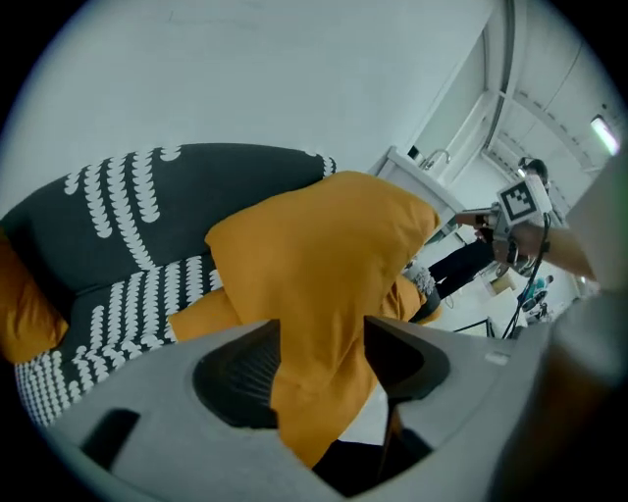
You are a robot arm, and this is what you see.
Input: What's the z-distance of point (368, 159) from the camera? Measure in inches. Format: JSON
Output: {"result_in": 25.7}
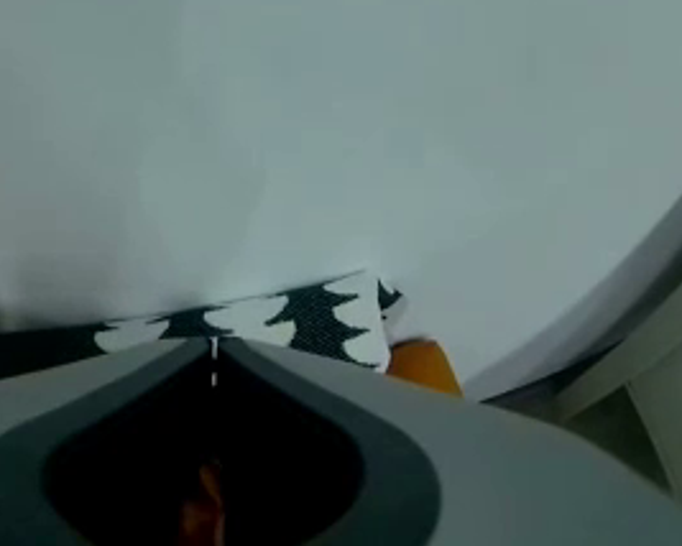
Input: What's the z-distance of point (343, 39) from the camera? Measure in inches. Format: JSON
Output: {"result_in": 3.9}
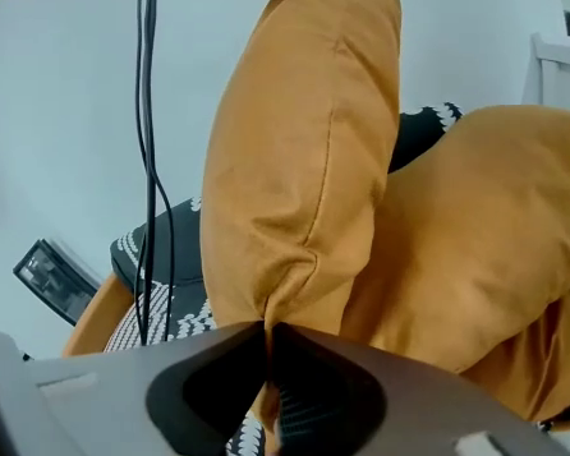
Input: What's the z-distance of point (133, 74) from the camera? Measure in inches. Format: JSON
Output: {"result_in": 14.8}
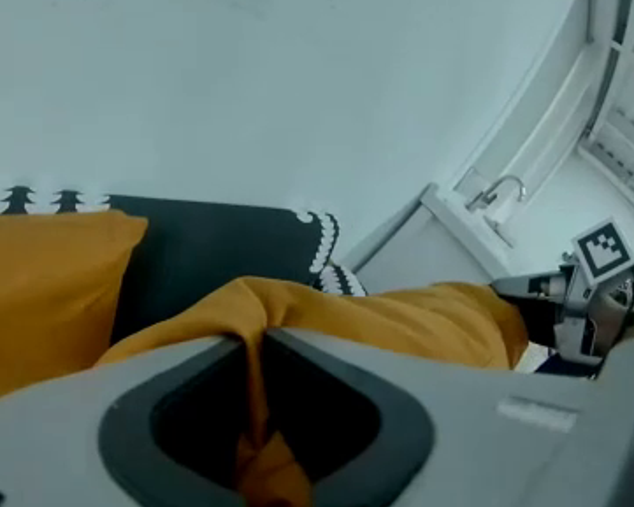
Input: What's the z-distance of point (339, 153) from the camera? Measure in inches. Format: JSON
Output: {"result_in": 19.8}
